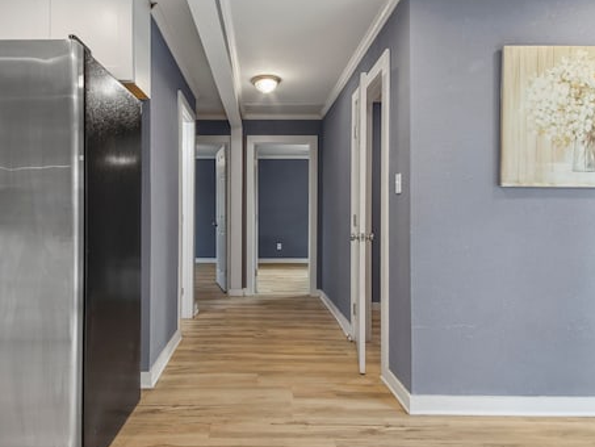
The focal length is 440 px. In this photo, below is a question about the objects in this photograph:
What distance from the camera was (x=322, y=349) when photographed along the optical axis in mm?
3532

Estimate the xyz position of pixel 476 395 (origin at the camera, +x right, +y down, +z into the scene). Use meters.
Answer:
(0.94, 0.91, 2.44)

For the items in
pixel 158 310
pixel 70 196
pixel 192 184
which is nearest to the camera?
pixel 70 196

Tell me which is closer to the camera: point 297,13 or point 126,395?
point 126,395

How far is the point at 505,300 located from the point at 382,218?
83 centimetres

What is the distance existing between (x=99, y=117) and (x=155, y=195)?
1069 millimetres

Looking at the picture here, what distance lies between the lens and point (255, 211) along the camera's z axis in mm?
5804

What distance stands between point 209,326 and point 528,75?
319 cm

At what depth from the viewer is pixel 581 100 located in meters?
2.43

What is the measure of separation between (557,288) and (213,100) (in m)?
3.86

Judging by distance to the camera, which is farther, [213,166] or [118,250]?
[213,166]

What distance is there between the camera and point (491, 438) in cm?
221

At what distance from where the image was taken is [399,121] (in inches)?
103

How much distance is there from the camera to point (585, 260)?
8.12 feet

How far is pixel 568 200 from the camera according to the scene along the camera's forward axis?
2469 millimetres

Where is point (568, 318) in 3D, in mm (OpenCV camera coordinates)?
(1425, 503, 2469)

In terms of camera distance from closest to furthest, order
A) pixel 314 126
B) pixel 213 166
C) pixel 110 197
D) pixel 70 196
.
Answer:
1. pixel 70 196
2. pixel 110 197
3. pixel 314 126
4. pixel 213 166

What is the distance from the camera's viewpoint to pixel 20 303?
5.30 feet

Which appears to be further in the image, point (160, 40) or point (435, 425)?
point (160, 40)

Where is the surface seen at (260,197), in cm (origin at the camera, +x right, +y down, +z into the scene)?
(-82, -56, 963)

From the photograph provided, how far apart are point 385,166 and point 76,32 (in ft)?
6.21

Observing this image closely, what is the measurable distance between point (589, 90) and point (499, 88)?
0.45 m

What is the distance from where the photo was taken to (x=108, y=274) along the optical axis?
1.95 metres
